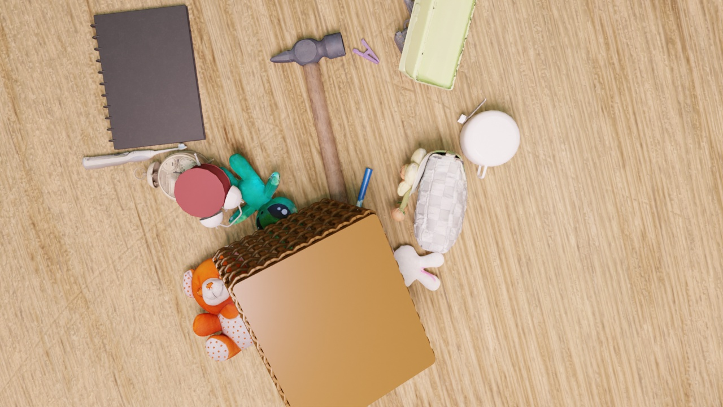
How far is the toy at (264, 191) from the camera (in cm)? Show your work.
Edges: (221, 169), (296, 211)
True size across the line of sight ≈ 15.0 cm
Size in pixels = √((296 - 221)² + (211 - 169)²) = 86 px
Focal length ≈ 520 px
Depth = focal length · true size / size in pixels = 520 · 15.0 / 86 = 90.7 cm
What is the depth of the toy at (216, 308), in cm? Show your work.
Edges: (190, 269), (232, 357)
True size across the line of sight ≈ 17.0 cm
Size in pixels = √((232 - 190)² + (357 - 269)²) = 98 px
Depth = focal length · true size / size in pixels = 520 · 17.0 / 98 = 90.2 cm
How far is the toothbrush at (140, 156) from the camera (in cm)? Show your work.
Edges: (82, 163), (185, 149)
True size across the line of sight ≈ 18.4 cm
Size in pixels = √((185 - 82)² + (163 - 149)²) = 104 px
Depth = focal length · true size / size in pixels = 520 · 18.4 / 104 = 92.0 cm
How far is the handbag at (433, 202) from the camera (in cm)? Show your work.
Edges: (431, 151), (431, 252)
True size across the line of sight ≈ 17.1 cm
Size in pixels = 252 - 151 = 101 px
Depth = focal length · true size / size in pixels = 520 · 17.1 / 101 = 88.0 cm
